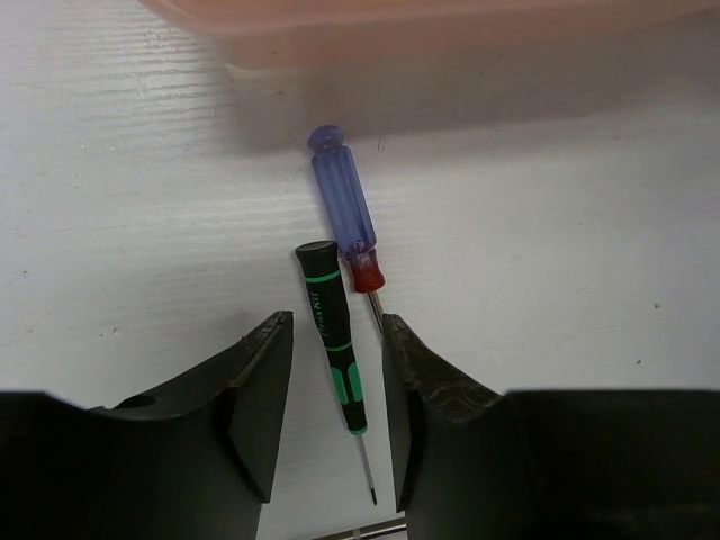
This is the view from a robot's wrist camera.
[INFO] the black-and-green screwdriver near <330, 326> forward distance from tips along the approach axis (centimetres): 2.5
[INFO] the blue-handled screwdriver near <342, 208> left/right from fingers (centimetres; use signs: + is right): 0.1
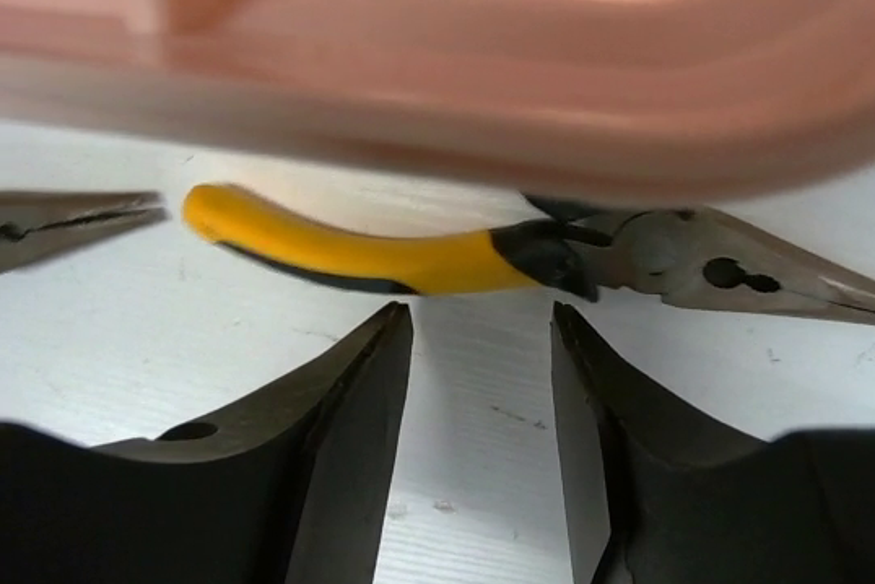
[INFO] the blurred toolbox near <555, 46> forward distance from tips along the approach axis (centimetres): 3.9
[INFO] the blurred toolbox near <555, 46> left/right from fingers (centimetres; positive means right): 1.7
